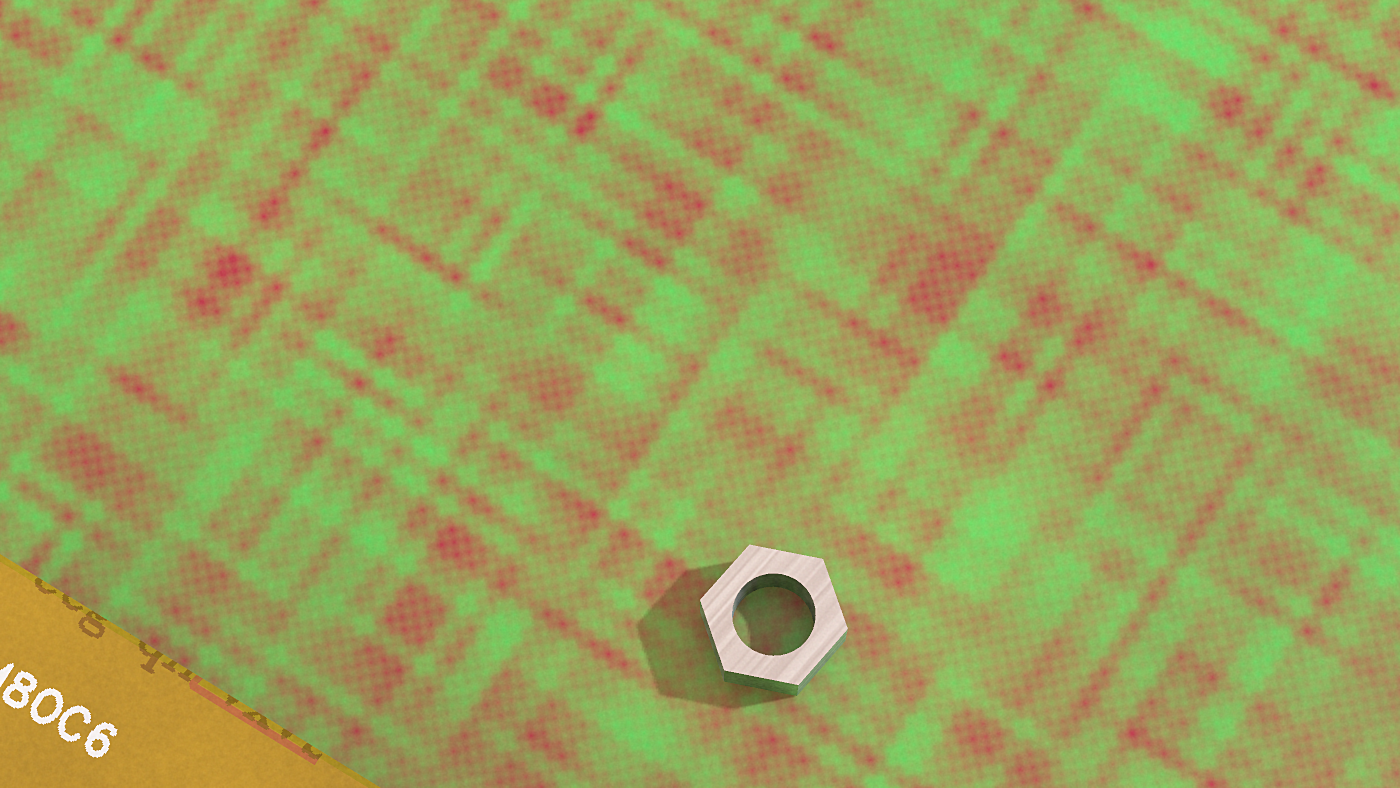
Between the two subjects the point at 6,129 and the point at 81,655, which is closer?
the point at 81,655

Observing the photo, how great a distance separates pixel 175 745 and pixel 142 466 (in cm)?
5.6

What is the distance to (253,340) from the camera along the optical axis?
439 millimetres

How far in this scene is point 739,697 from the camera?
428 mm

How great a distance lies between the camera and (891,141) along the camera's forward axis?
0.446 meters

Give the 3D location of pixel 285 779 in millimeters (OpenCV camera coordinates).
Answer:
(-47, 44, 389)

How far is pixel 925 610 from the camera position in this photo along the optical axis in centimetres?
43.0

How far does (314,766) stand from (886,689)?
0.254 feet

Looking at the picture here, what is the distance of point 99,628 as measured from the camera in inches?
15.47

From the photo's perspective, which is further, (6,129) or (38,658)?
(6,129)

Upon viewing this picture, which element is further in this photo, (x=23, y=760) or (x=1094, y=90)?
(x=1094, y=90)

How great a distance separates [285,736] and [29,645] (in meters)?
0.031

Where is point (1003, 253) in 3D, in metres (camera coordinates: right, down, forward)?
(0.039, -0.018, 0.442)

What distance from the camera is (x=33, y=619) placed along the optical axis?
393mm

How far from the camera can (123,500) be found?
43.4cm

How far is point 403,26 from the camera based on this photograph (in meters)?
0.450

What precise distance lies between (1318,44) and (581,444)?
0.110 meters
